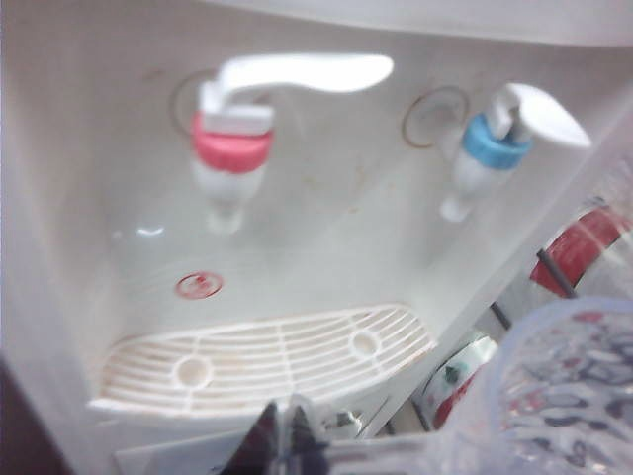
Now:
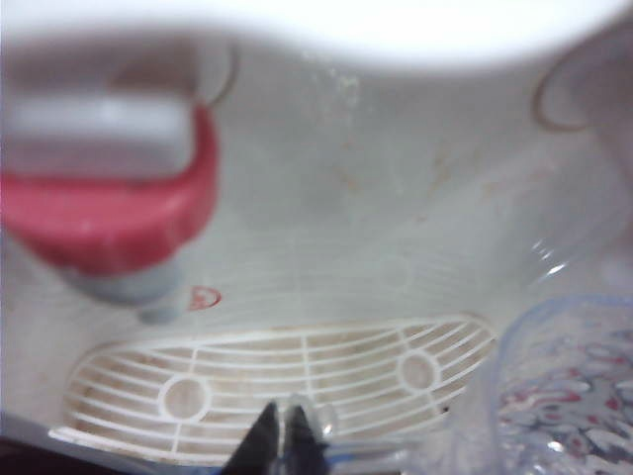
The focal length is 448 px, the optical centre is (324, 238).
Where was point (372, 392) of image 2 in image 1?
[333, 360]
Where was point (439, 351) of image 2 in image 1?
[379, 329]
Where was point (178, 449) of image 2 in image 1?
[191, 408]
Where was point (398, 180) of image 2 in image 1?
[336, 181]
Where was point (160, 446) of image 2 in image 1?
[177, 406]
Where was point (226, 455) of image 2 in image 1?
[228, 409]
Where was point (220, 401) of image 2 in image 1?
[219, 372]
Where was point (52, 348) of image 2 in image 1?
[101, 326]
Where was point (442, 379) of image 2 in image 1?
[383, 348]
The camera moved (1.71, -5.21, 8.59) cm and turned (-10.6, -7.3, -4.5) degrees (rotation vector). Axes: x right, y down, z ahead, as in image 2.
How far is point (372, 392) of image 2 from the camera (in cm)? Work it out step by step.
Same point in image 1: (333, 360)
Lens distortion: small
Without the rotation = (333, 360) rotated by (10.6, 7.3, 4.5) degrees = (383, 278)
Shift in y = 278 − 392 = -114 px
Pixels from centre = 278 − 238 = 40 px
Depth = (focal length × move down − pixels from centre × move ahead) ÷ shift = (448 × (-5.21) − 40 × 8.59) ÷ (-114) = (-2334.08 − 343.6) ÷ (-114) = -2677.68 ÷ (-114) = 23.5 cm
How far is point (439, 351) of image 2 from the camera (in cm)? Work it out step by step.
Same point in image 1: (379, 329)
Lens distortion: small
Without the rotation = (379, 329) rotated by (10.6, 7.3, 4.5) degrees = (432, 252)
Shift in y = 252 − 351 = -99 px
Pixels from centre = 252 − 238 = 14 px
Depth = (focal length × move down − pixels from centre × move ahead) ÷ shift = (448 × (-5.21) − 14 × 8.59) ÷ (-99) = (-2334.08 − 120.26) ÷ (-99) = -2454.34 ÷ (-99) = 24.8 cm
